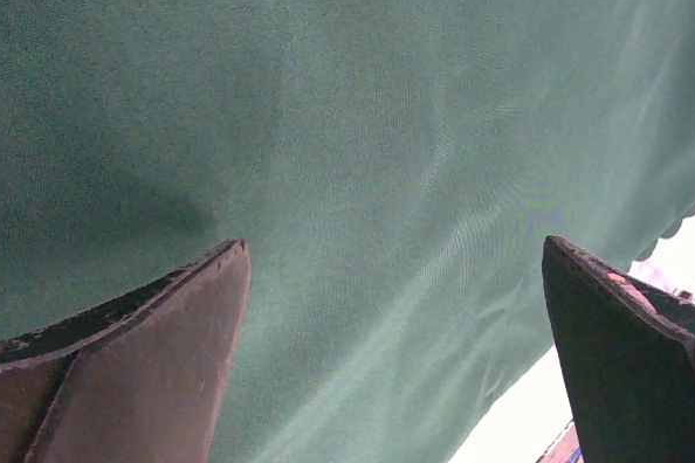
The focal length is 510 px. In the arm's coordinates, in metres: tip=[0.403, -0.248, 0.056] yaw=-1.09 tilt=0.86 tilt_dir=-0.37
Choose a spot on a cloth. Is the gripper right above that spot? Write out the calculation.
Cloth: pixel (383, 88)
Where the gripper would land: (319, 208)
Offset right in the picture ≈ 0.028 m
Offset up in the picture ≈ 0.038 m
Picture right, in the arm's axes = (cos(yaw), sin(yaw)) = (cos(-1.09), sin(-1.09)) = (0.462, -0.887)
Picture up, in the arm's axes = (-sin(yaw), cos(yaw)) = (0.887, 0.462)
Move = offset right × picture right + offset up × picture up = 0.028 × (0.462, -0.887) + 0.038 × (0.887, 0.462) = (0.047, -0.007) m
Goal = tip + move = (0.403, -0.248) + (0.047, -0.007) = (0.450, -0.255) m
Distance to move = √(0.047² + (-0.007)²) = 0.048 m
Lined up (within 0.02 m)? 0.048 ≥ 0.02, so no
